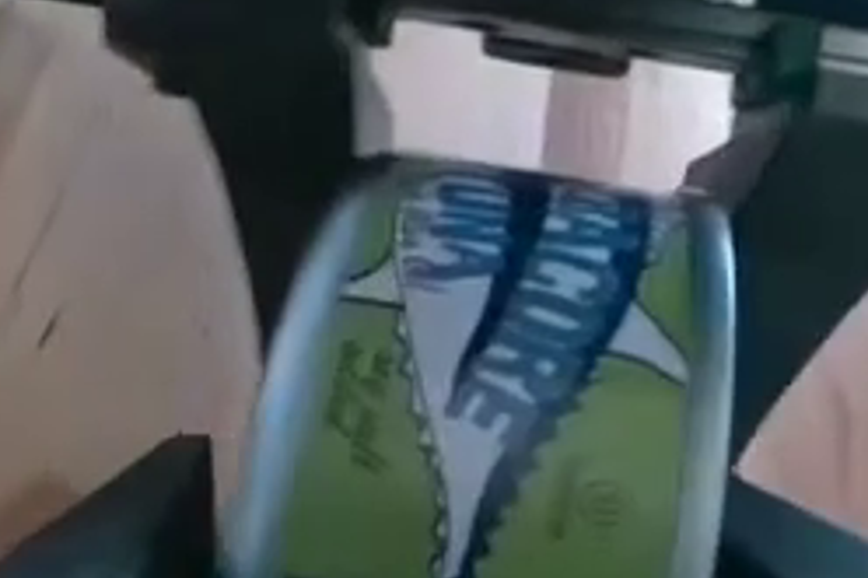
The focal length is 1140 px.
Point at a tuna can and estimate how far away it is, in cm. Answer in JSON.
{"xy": [477, 516], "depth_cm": 7.7}
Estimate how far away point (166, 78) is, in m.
0.12
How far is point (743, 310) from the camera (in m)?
0.12
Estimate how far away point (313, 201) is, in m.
0.13
